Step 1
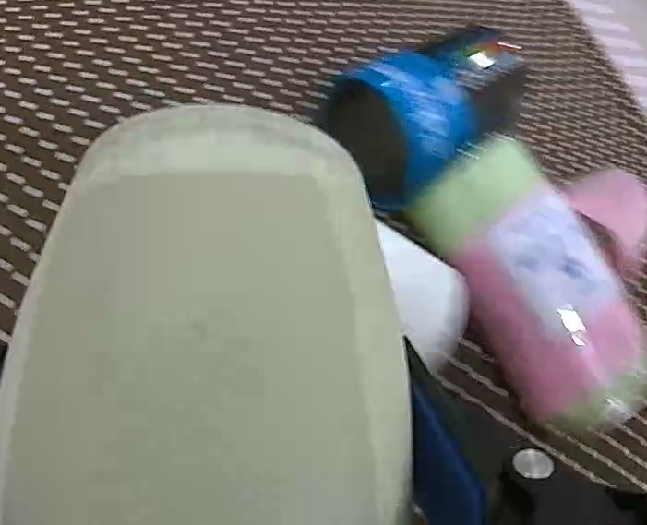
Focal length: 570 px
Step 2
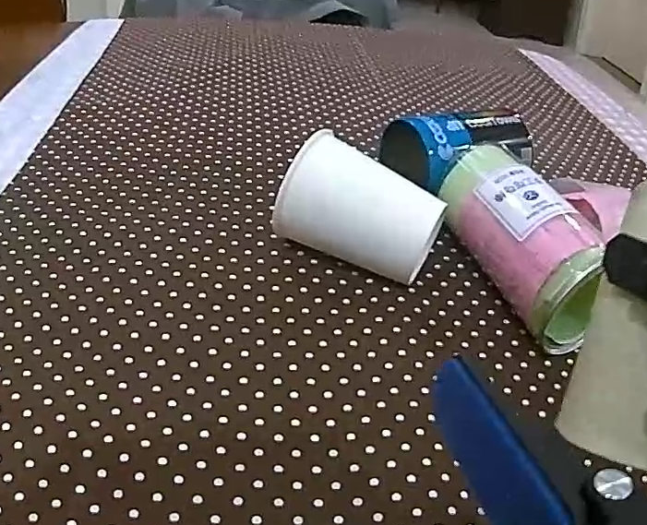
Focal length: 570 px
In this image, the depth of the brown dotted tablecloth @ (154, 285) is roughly 31.1 cm.
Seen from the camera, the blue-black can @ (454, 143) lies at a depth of 37.8 cm.
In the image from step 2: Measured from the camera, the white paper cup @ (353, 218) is 31.6 cm away.
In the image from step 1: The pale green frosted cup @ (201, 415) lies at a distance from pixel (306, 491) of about 1.7 cm.
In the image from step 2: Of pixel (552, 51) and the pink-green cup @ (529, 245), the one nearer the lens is the pink-green cup @ (529, 245).
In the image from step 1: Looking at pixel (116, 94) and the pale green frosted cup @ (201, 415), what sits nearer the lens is the pale green frosted cup @ (201, 415).
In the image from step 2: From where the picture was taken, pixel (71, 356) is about 26.3 cm away.
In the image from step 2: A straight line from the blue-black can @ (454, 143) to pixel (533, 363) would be 15.7 cm long.
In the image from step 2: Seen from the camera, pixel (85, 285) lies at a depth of 30.3 cm.
